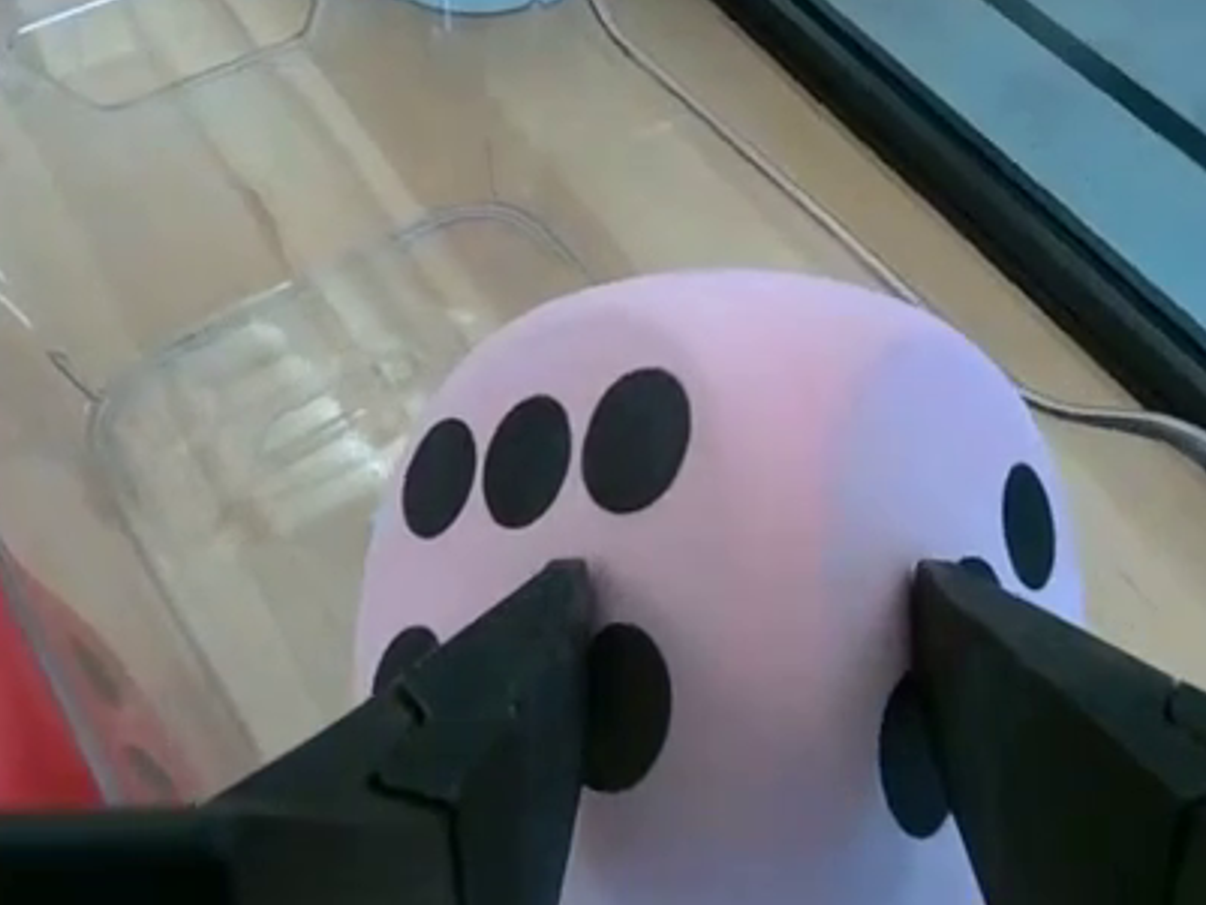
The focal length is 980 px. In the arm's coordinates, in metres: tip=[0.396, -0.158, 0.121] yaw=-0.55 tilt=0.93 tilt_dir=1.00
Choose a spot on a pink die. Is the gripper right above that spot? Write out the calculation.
Pink die: pixel (708, 551)
Going straight down, the gripper lands at: (765, 603)
Gap right in the picture ≈ -0.007 m
Gap up in the picture ≈ 0.000 m
Picture right, in the arm's axes = (cos(yaw), sin(yaw)) = (cos(-0.55), sin(-0.55)) = (0.853, -0.523)
Picture up, in the arm's axes = (-sin(yaw), cos(yaw)) = (0.523, 0.853)
Move = gap right · picture right + gap up · picture up = -0.007 · (0.853, -0.523) + 0.000 · (0.523, 0.853) = (-0.006, 0.004) m
Goal = tip + move = (0.396, -0.158) + (-0.006, 0.004) = (0.390, -0.154) m
Distance to move = √((-0.006)² + 0.004²) = 0.007 m
Lined up (within 0.02 m)? 0.007 < 0.02, so yes
